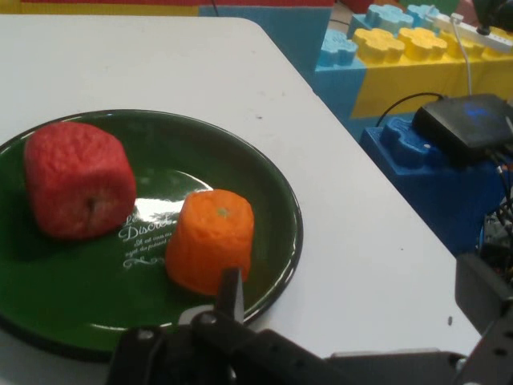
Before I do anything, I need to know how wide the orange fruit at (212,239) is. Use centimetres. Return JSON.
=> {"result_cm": 5.2}
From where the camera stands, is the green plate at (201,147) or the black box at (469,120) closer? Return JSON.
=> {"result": "green plate"}
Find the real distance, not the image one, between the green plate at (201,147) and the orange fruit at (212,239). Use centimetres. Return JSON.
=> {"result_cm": 13.2}
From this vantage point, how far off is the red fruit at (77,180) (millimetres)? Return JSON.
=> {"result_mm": 295}
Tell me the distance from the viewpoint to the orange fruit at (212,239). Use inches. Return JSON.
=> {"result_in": 11.6}
